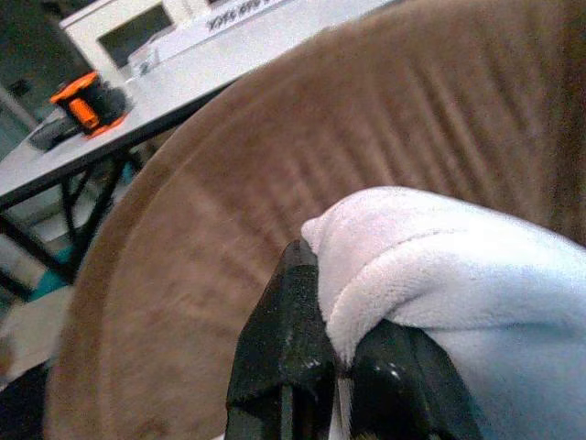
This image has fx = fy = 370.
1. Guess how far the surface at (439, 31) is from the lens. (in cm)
Roughly 42.3 centimeters
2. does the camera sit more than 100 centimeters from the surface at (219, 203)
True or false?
False
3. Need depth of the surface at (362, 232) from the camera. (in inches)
Roughly 2.7 inches
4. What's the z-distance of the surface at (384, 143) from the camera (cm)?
Roughly 45.3 centimeters
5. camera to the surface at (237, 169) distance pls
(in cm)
Roughly 47.2 centimeters
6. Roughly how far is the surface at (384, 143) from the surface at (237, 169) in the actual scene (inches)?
Roughly 7.3 inches
